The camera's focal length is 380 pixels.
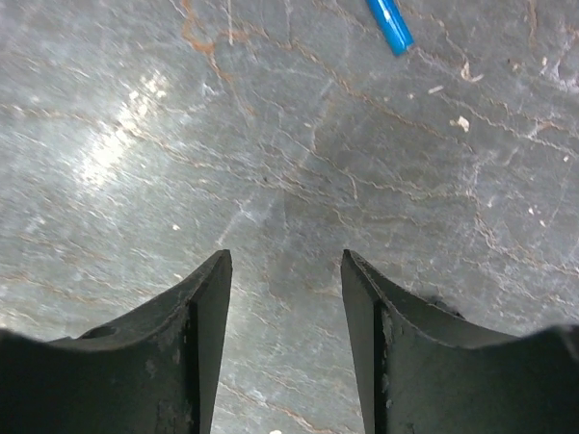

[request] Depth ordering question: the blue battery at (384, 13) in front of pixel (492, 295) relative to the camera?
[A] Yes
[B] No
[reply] [A] Yes
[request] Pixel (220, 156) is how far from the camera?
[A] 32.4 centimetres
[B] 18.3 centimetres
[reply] [B] 18.3 centimetres
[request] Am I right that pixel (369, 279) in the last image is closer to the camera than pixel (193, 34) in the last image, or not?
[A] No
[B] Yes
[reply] [B] Yes
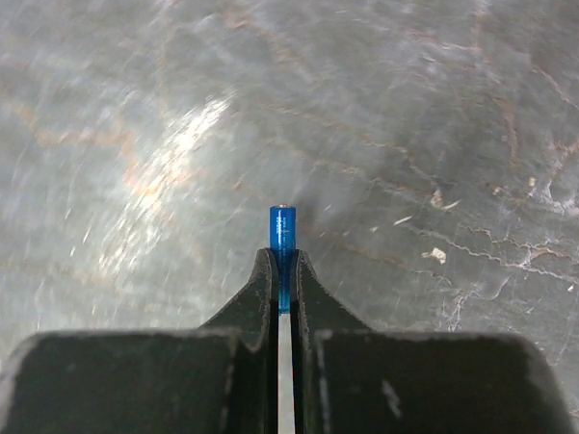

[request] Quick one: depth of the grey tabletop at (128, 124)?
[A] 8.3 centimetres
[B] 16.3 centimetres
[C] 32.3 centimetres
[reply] [B] 16.3 centimetres
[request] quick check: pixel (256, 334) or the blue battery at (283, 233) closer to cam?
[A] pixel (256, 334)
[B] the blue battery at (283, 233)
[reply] [A] pixel (256, 334)
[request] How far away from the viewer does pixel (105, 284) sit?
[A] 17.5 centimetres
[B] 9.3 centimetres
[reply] [A] 17.5 centimetres
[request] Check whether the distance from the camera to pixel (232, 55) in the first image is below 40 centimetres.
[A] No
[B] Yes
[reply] [B] Yes
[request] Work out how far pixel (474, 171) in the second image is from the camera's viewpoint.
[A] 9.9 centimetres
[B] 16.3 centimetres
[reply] [B] 16.3 centimetres
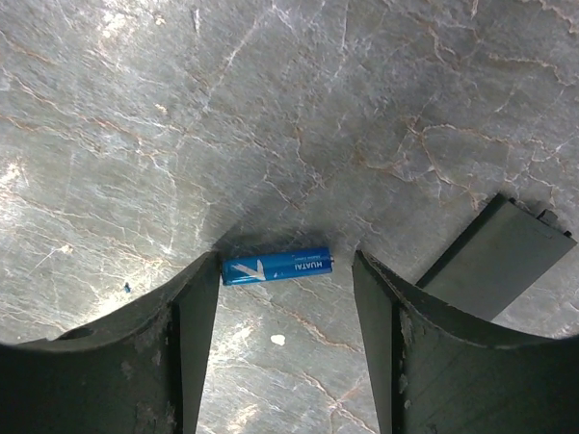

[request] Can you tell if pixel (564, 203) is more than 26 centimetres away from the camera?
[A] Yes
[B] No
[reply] [B] No
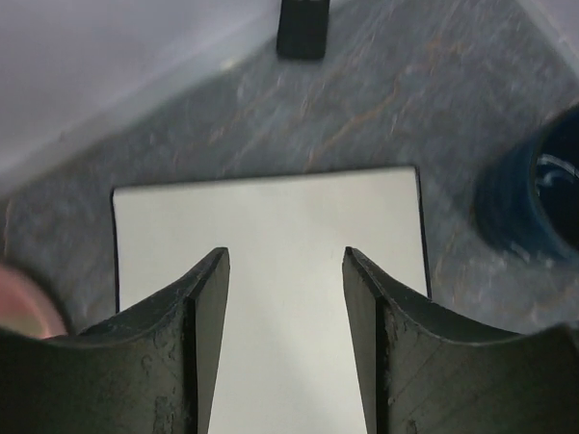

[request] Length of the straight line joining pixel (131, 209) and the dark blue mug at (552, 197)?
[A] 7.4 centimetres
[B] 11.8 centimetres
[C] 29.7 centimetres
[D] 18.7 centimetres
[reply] [C] 29.7 centimetres
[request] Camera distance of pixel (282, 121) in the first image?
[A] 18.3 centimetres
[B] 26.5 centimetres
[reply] [A] 18.3 centimetres
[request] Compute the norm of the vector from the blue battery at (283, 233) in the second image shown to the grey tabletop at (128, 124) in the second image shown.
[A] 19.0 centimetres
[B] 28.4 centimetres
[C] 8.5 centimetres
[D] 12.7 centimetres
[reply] [C] 8.5 centimetres
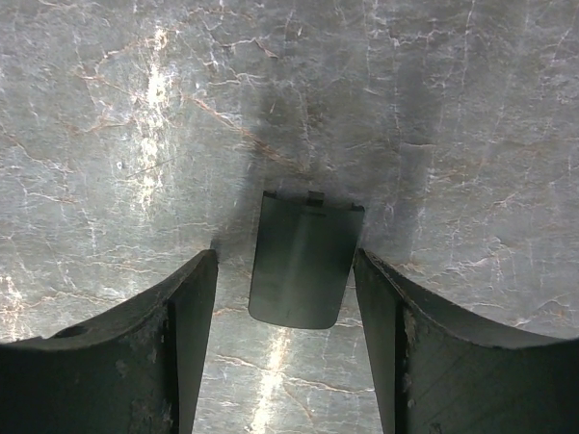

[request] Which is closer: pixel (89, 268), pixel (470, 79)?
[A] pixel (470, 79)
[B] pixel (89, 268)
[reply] [A] pixel (470, 79)
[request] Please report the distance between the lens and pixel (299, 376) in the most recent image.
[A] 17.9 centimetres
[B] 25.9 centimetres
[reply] [A] 17.9 centimetres
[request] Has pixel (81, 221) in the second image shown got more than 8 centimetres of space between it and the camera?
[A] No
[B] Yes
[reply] [B] Yes
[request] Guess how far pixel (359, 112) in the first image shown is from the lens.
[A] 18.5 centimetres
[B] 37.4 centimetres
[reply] [A] 18.5 centimetres
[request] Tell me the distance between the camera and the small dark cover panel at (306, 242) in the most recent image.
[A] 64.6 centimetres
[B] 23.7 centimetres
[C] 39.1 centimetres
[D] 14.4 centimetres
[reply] [D] 14.4 centimetres
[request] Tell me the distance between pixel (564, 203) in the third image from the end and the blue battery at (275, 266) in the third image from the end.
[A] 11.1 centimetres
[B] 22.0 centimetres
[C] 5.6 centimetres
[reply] [A] 11.1 centimetres
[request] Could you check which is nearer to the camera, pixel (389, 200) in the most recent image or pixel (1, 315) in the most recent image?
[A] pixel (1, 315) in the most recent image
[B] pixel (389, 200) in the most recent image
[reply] [B] pixel (389, 200) in the most recent image
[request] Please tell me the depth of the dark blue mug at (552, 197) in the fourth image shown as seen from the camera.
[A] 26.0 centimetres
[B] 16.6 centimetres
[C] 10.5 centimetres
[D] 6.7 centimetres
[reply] [A] 26.0 centimetres
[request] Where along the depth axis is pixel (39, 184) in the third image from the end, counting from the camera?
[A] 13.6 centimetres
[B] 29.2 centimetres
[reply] [A] 13.6 centimetres
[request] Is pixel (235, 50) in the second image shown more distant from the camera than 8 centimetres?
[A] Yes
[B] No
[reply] [A] Yes
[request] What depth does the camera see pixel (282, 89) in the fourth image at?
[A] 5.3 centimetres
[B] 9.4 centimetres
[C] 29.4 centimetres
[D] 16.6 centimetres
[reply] [C] 29.4 centimetres
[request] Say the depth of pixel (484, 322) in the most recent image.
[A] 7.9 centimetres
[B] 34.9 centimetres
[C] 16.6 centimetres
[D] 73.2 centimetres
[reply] [A] 7.9 centimetres
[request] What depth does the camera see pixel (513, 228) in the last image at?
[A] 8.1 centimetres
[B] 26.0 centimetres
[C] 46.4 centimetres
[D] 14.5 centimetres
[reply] [D] 14.5 centimetres
